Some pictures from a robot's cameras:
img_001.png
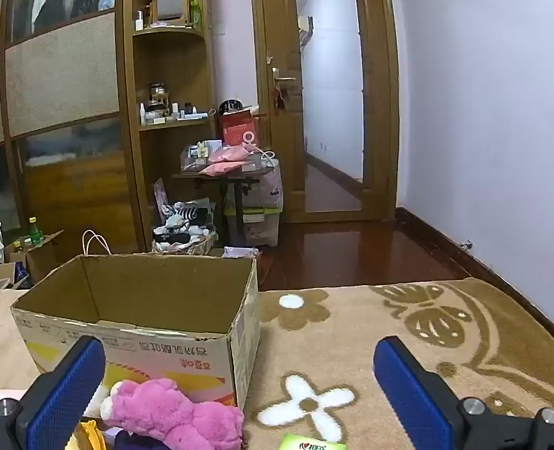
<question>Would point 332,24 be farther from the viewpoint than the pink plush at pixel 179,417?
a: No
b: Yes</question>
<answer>b</answer>
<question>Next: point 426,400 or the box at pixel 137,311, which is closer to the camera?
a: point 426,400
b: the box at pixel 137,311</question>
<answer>a</answer>
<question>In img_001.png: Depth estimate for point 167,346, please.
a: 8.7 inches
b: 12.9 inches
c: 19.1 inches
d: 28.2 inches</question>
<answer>a</answer>
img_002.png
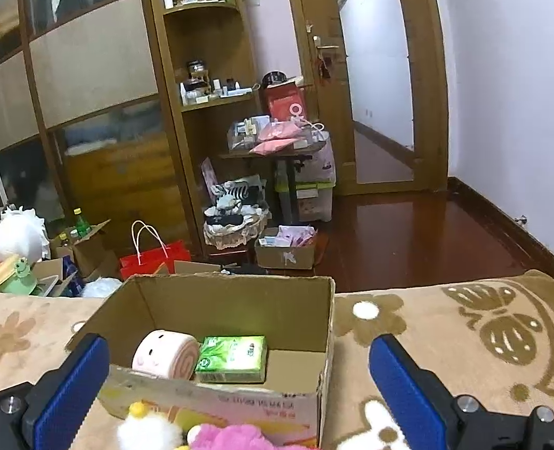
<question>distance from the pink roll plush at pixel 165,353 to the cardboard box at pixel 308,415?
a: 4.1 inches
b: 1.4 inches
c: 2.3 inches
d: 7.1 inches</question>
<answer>d</answer>
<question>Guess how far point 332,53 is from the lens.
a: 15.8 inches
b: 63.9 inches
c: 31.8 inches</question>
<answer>b</answer>
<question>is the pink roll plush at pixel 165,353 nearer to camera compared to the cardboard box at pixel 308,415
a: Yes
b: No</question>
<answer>b</answer>
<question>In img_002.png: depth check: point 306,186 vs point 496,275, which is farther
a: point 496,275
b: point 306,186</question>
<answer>b</answer>
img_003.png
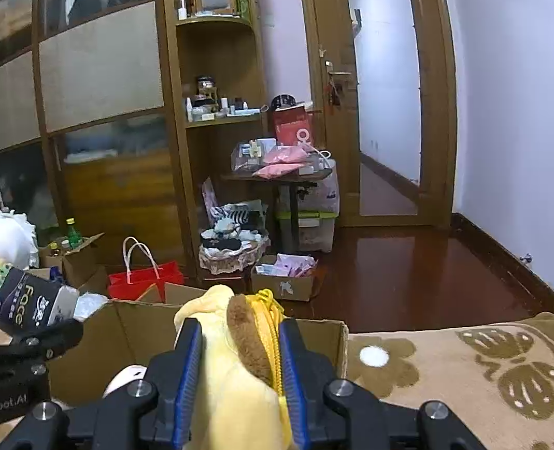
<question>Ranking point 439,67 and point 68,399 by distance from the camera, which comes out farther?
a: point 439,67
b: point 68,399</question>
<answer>a</answer>
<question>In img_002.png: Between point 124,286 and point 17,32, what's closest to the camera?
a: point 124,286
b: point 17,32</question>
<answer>a</answer>
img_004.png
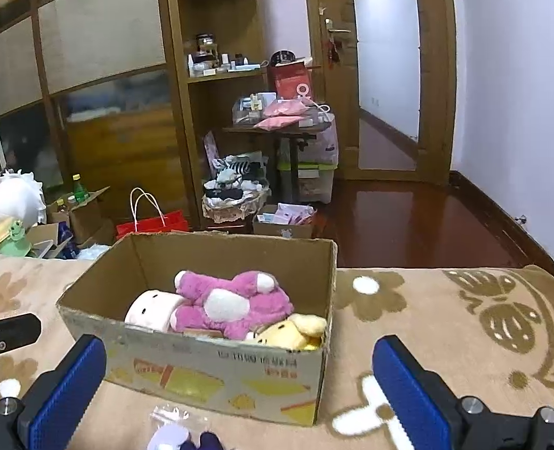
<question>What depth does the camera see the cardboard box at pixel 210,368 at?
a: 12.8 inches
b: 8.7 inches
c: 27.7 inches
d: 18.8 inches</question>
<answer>b</answer>
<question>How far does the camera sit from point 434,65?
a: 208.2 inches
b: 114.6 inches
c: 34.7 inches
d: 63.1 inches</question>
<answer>d</answer>
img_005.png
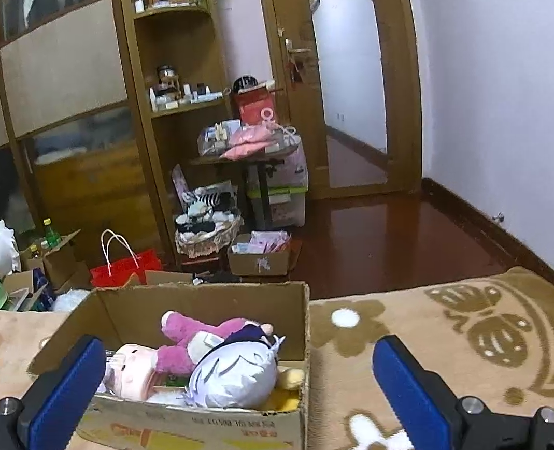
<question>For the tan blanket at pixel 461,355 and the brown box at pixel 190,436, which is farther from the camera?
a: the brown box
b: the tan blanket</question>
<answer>b</answer>
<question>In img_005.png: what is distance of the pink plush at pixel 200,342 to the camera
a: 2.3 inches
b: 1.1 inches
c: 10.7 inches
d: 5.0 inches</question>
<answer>c</answer>
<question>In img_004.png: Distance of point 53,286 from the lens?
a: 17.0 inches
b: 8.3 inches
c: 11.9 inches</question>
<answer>a</answer>
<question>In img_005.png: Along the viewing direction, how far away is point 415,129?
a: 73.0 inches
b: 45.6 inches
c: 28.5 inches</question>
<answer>a</answer>
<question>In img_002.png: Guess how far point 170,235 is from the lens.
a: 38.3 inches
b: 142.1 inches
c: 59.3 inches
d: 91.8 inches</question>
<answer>c</answer>
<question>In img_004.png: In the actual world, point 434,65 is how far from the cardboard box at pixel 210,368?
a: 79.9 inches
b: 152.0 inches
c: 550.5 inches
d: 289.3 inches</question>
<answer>a</answer>
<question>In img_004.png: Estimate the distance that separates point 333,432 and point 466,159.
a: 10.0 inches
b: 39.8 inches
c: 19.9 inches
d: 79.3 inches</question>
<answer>d</answer>
